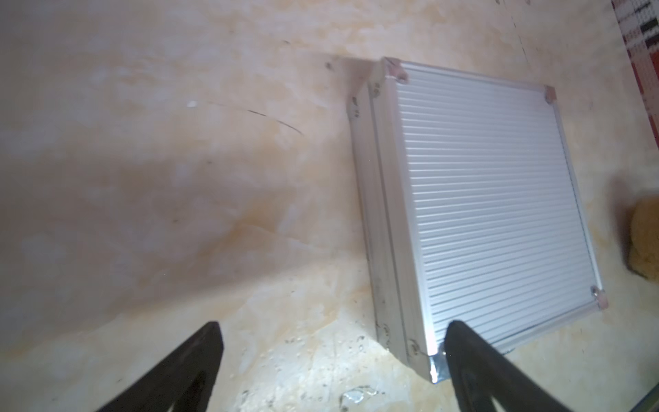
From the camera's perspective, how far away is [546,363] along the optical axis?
0.258 metres

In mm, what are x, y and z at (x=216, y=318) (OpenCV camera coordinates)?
(-80, 75, 162)

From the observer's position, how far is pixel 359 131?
207 millimetres

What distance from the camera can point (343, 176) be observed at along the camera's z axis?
21.2cm

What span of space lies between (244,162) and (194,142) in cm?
3.8

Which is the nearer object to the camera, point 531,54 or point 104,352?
point 104,352

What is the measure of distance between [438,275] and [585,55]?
55.7cm

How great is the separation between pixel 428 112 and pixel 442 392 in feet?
0.760

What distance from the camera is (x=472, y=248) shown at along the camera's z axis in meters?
0.171

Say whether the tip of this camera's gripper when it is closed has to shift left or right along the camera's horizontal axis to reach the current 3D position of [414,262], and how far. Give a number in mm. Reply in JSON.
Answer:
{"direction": "right", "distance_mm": 57}

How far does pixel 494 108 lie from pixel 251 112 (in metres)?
0.214

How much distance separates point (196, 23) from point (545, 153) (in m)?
0.332

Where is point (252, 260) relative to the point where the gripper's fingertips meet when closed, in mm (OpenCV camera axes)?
(-59, -10, 80)

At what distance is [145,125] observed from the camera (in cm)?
16.6

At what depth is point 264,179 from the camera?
187 millimetres

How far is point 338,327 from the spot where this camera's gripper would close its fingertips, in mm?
103

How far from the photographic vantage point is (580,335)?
28.5cm

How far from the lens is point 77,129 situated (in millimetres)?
153

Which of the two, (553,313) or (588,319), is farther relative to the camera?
(588,319)

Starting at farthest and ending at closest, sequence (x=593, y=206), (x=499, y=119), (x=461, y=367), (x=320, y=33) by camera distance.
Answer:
(x=593, y=206) > (x=320, y=33) > (x=499, y=119) > (x=461, y=367)

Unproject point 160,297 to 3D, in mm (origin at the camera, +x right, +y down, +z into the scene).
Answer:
(-113, 59, 154)

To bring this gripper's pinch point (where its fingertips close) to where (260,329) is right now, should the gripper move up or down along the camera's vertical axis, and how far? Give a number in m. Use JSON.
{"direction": "down", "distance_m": 0.036}

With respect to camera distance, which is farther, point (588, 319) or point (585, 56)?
point (585, 56)

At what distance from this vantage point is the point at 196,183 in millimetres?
171

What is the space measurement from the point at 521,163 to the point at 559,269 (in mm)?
92

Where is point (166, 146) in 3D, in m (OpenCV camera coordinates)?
(-0.119, -0.039, 0.168)

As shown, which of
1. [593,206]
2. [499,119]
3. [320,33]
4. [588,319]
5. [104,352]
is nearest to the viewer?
[104,352]
